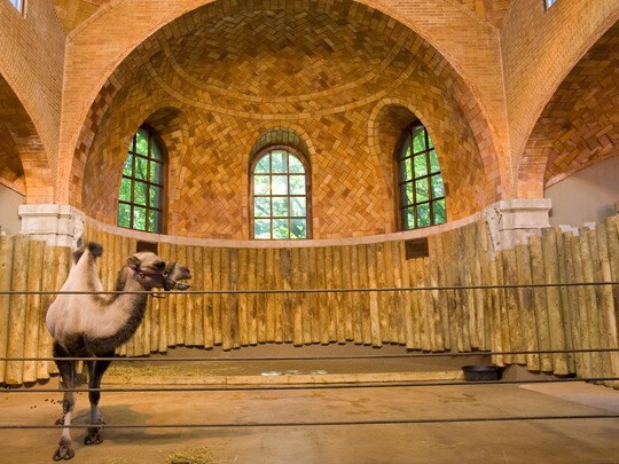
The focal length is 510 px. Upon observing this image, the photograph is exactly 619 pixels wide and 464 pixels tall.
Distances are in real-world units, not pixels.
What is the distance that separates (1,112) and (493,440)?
7953 mm

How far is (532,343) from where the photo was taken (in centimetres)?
811

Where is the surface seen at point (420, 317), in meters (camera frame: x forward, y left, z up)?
(10.45, -2.23, -1.75)

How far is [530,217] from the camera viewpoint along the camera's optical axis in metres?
8.76

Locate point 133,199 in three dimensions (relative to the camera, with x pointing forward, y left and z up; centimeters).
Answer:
(1065, 379, 69)

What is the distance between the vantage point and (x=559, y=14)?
782 centimetres

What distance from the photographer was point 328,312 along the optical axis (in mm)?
11179

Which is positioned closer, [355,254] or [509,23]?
[509,23]

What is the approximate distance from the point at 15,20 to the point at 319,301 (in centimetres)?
767

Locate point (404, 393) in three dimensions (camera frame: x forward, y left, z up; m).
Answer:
(7.49, -1.37, -2.36)

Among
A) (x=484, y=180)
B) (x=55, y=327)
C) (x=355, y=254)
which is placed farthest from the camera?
(x=355, y=254)

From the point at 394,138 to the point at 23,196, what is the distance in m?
7.87

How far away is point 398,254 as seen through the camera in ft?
36.4

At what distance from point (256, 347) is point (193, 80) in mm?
5956

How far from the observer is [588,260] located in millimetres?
7502

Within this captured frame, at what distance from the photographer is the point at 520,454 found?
4124 mm

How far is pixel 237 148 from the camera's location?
1184 centimetres

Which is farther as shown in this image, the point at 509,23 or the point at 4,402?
the point at 509,23

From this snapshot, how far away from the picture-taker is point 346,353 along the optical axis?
10963mm

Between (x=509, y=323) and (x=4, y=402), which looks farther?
(x=509, y=323)

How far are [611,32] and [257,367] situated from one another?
7.92m

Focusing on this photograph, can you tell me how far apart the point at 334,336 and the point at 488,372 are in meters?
3.54

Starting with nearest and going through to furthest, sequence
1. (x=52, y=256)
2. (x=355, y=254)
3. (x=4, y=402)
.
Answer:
(x=4, y=402)
(x=52, y=256)
(x=355, y=254)
